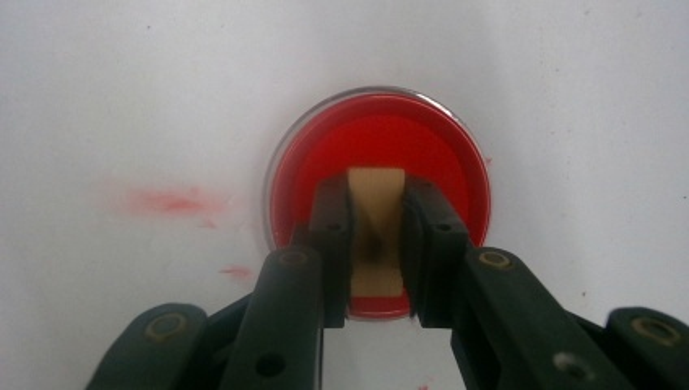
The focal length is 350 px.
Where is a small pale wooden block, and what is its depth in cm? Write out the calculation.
Pixel: (376, 182)
Opposite edges: (376, 168), (376, 296)
Span in the image = 296 − 168 = 128 px
True span ≈ 3.6 cm
Distance = focal length × true span / span in the image = 350 × 3.6 / 128 = 9.8 cm
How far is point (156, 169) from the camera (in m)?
0.12
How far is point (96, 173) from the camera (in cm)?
11.8
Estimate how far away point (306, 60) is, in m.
0.12
